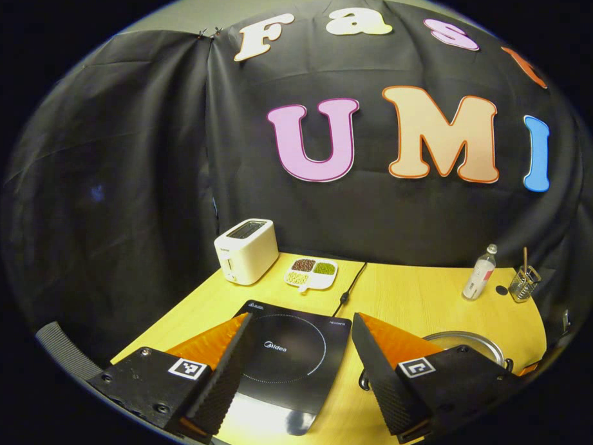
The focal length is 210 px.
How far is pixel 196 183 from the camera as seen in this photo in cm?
74.4

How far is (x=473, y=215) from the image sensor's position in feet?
1.458

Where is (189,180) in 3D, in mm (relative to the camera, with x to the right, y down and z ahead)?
(-420, -189, 716)

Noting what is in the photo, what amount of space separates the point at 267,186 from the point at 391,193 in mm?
400

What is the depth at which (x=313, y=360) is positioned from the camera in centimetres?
28.7

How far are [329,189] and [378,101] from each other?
0.337 m

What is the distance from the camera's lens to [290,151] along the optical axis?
60.3 centimetres

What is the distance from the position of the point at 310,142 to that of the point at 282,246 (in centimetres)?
42.0

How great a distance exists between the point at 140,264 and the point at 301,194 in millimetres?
624

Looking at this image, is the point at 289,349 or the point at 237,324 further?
the point at 289,349

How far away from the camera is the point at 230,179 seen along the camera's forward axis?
2.415 feet

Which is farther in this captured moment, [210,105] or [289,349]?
[210,105]

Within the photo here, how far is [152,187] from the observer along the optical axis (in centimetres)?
57.4

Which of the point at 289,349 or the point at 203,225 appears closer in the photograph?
the point at 289,349

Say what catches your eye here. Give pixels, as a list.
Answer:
- flat black glass induction cooktop [289, 353]

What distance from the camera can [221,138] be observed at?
2.271 ft

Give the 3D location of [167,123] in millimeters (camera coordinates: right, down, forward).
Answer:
(-481, -419, 567)

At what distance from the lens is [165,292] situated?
63.1 centimetres
